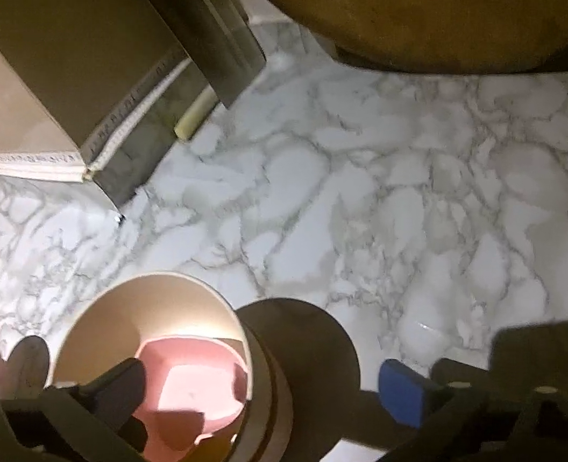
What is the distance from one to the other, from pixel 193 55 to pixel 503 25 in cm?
30.3

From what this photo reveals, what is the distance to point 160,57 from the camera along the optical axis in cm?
39.3

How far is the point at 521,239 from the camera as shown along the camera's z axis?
0.244 meters

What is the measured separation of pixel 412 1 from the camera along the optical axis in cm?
29.9

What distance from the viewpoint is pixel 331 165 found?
1.085 ft

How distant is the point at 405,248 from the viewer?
0.877 feet

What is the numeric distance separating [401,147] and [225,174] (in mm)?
157

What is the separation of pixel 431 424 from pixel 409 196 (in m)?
0.237

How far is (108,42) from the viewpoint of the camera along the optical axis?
1.077ft

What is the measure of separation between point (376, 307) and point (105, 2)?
13.98 inches

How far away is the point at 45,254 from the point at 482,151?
17.38 inches

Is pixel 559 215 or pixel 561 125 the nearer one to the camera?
pixel 559 215

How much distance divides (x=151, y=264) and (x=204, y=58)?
0.220m

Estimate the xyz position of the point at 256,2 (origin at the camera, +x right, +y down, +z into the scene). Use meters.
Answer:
(-0.028, -0.262, 0.406)

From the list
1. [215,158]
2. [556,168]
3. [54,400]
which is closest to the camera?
[54,400]

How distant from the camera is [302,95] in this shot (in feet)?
1.315

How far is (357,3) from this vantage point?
1.028 feet

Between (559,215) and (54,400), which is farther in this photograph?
(559,215)

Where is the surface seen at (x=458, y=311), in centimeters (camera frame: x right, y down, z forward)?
(11.0, 4.8, 23.1)

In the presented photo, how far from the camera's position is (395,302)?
0.247 metres

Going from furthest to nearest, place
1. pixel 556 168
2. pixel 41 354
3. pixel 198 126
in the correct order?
1. pixel 198 126
2. pixel 41 354
3. pixel 556 168

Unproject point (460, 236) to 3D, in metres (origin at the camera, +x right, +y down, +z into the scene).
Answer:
(0.122, 0.002, 0.260)

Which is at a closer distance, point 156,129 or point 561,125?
point 561,125
